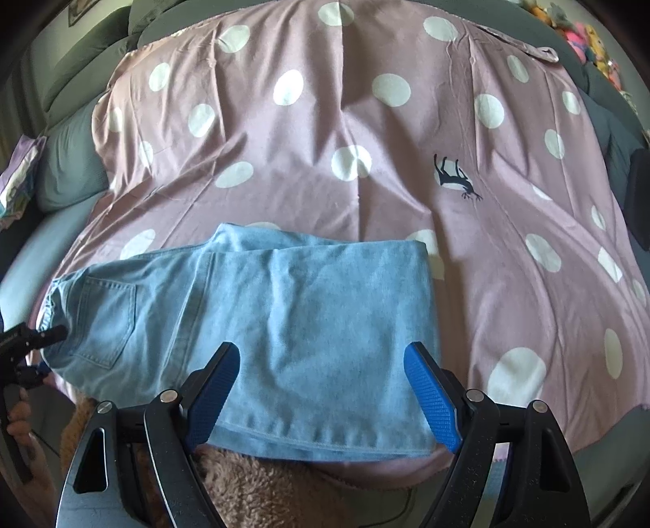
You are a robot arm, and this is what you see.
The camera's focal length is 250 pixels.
Q1. In this image, which is closer: the spot at pixel column 267, row 205 or the spot at pixel column 169, row 338? Reply in plain English.
A1. The spot at pixel column 169, row 338, by the look of it.

Q2. Need depth of the spot at pixel column 152, row 412 from the camera. Reply in plain English.
A2. Depth: 5.8 centimeters.

Q3. What's the z-distance of the spot at pixel column 486, row 147 from the camera? Reply in plain English.
A3. That's 34.3 centimeters.

